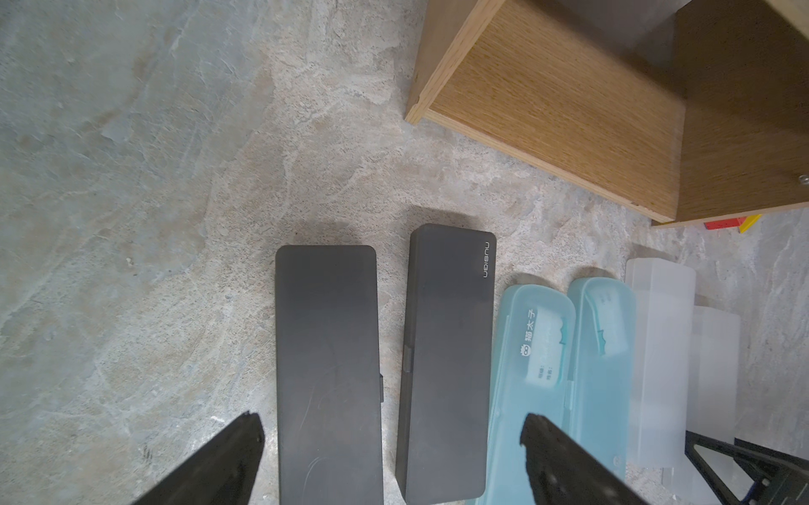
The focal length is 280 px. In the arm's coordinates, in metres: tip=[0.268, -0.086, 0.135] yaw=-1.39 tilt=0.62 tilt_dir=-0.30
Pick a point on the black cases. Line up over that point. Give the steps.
Black cases: at (328, 350)
Going straight down, the gripper lands at: (347, 353)
Error right in the picture ~ -0.012 m
Error up in the picture ~ 0.003 m
Picture right, in the arm's axes = (cos(yaw), sin(yaw)) = (cos(-1.39), sin(-1.39)) = (0.180, -0.984)
Picture up, in the arm's axes = (-sin(yaw), cos(yaw)) = (0.984, 0.180)
Move = error right * picture right + error up * picture up = -0.012 * (0.180, -0.984) + 0.003 * (0.984, 0.180) = (0.001, 0.012) m
New position = tip + move = (0.268, -0.086) + (0.001, 0.012) = (0.269, -0.074) m
Distance to move = sqrt(0.001**2 + 0.012**2) = 0.012 m
Lined up before moving (within 0.02 m)? 0.012 < 0.02, so yes
